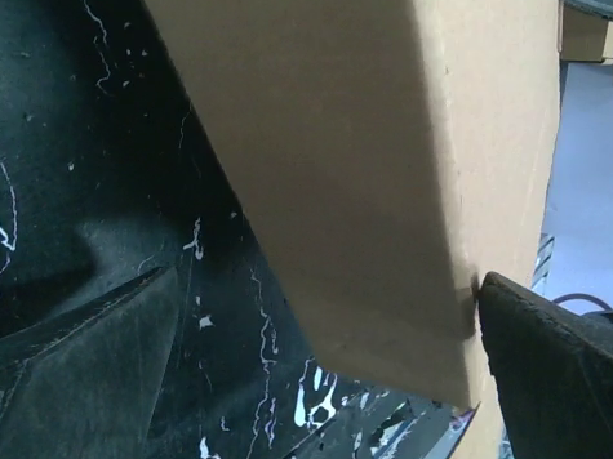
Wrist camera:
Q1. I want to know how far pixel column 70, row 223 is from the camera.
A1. The distance between the lens and pixel column 70, row 223 is 5.8in.

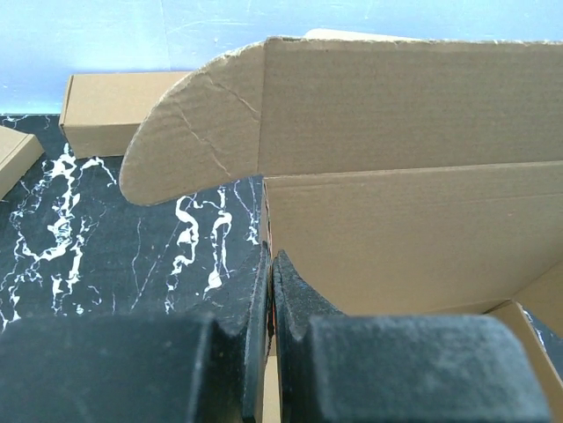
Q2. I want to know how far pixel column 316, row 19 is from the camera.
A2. The distance between the lens and pixel column 316, row 19 is 17.3in.

